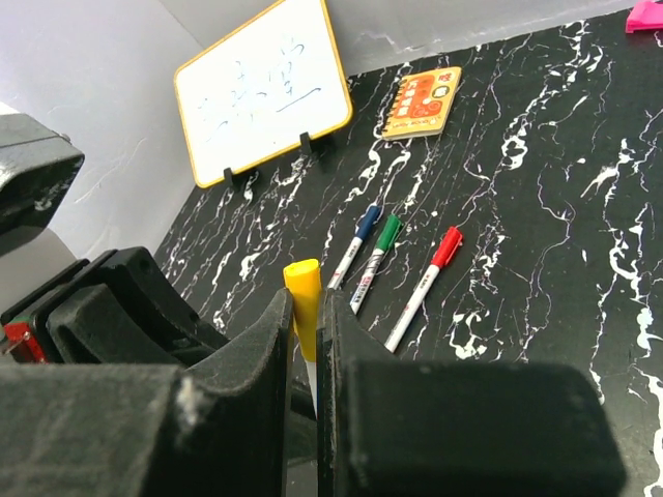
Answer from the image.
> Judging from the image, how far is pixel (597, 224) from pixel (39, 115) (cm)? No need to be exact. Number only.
72
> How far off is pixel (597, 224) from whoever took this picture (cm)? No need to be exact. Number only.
32
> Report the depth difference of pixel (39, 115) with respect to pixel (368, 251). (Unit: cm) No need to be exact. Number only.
16
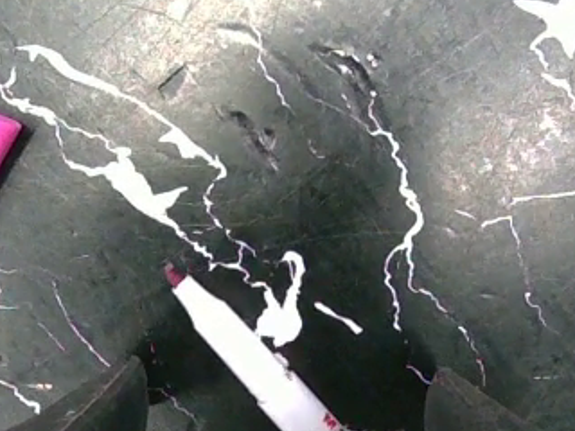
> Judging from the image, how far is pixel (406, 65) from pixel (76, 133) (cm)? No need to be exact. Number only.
6
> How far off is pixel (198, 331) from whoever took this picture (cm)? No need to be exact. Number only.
15
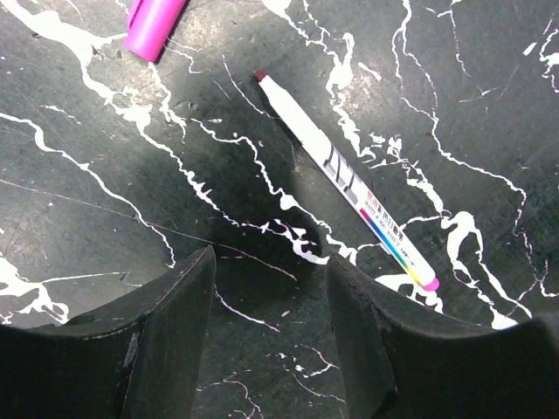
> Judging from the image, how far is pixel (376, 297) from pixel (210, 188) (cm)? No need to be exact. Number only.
8
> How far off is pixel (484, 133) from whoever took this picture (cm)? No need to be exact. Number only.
16
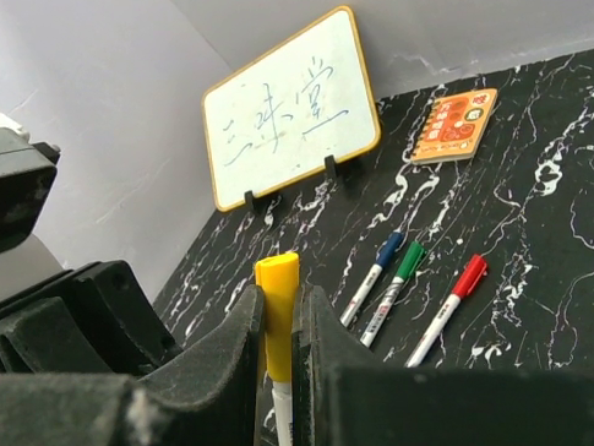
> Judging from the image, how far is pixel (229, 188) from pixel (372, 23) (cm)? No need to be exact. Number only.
31
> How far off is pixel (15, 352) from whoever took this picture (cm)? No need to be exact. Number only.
16
